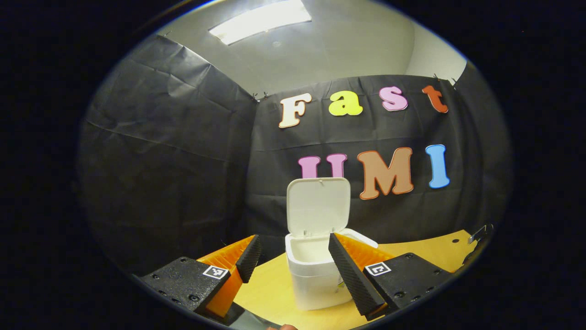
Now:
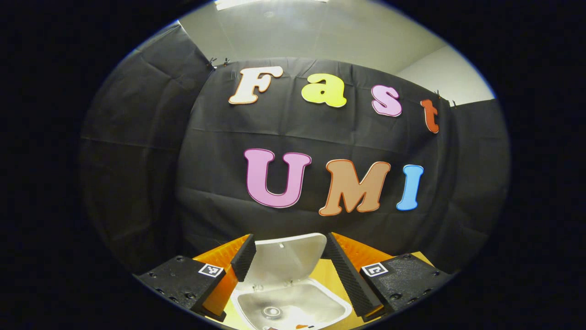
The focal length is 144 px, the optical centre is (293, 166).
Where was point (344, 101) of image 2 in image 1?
[361, 108]
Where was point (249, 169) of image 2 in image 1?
[303, 172]
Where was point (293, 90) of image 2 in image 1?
[322, 110]
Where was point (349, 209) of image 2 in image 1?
[385, 191]
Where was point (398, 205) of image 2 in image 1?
[431, 184]
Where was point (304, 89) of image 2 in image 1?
[330, 107]
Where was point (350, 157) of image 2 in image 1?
[376, 149]
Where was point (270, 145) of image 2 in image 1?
[315, 152]
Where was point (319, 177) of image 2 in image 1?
[355, 168]
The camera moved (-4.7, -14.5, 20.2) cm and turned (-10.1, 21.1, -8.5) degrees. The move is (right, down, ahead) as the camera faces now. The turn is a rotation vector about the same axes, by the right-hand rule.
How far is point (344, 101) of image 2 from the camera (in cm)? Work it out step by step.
Same point in image 1: (361, 108)
Lens distortion: too large to triangulate
Depth ≈ 60.3 cm
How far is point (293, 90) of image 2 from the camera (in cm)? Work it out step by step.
Same point in image 1: (322, 110)
Lens distortion: too large to triangulate
Depth ≈ 63.0 cm
